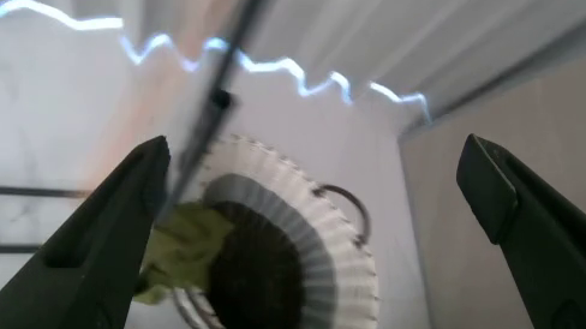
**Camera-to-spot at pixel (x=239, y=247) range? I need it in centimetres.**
about 113.1 cm

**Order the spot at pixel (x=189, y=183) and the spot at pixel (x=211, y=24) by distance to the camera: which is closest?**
the spot at pixel (x=189, y=183)

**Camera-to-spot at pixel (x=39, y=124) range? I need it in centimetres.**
about 103.4 cm

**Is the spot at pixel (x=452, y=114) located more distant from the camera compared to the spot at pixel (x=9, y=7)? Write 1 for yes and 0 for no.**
1

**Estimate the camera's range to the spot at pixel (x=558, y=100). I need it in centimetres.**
about 105.9 cm

